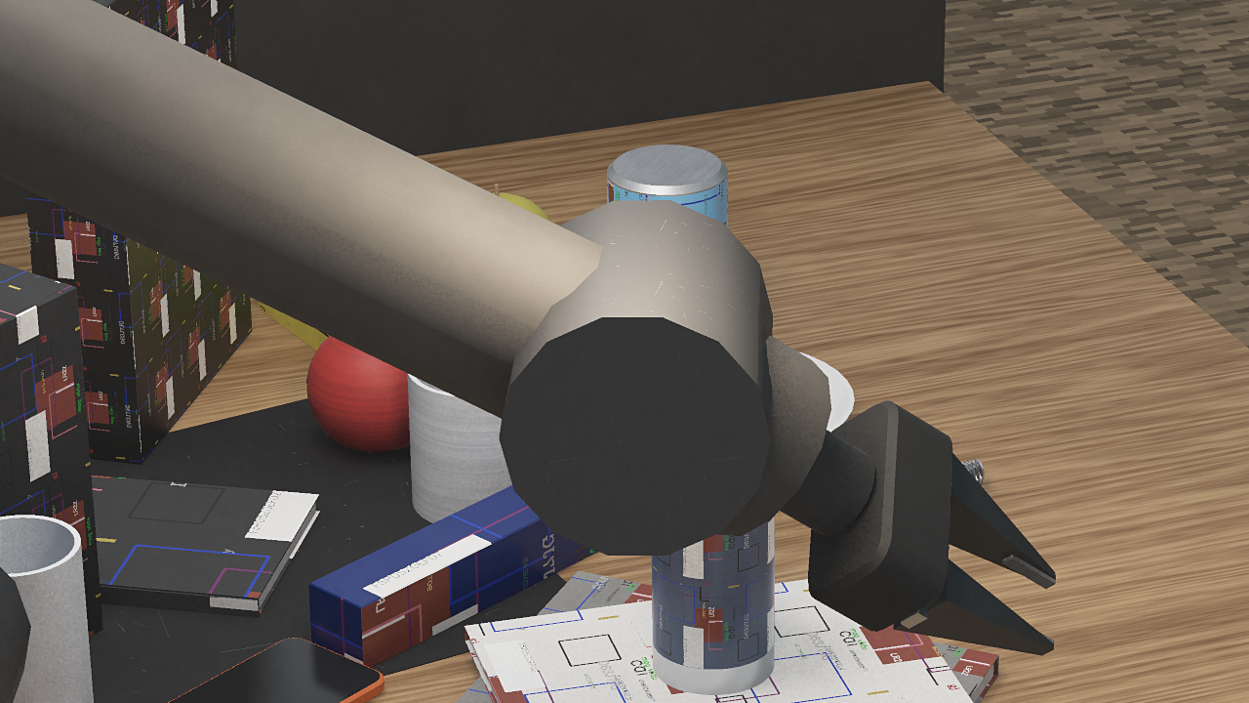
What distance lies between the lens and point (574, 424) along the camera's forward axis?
5.229 feet

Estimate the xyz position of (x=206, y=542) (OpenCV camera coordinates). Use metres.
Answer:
(-0.231, 0.105, 2.179)

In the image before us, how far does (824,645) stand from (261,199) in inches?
21.52

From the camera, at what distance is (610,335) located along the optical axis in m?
1.58

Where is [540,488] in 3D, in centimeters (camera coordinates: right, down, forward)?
(-3.4, 5.6, 160.7)

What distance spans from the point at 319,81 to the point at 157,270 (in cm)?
41.0

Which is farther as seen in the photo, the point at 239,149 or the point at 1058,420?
the point at 1058,420

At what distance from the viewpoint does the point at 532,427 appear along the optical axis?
5.233ft

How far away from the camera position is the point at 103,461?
7.532ft

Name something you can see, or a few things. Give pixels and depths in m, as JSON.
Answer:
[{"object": "box", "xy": [436, 578], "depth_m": 2.092}]

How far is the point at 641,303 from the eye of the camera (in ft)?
5.20

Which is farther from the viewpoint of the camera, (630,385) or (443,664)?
(443,664)

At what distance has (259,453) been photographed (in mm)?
2303

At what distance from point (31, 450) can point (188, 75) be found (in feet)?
1.50

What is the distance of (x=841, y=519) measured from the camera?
168.6cm

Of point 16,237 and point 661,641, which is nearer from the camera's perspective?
point 661,641

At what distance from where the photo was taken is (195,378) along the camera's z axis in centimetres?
236.4

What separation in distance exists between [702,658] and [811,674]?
6.3cm
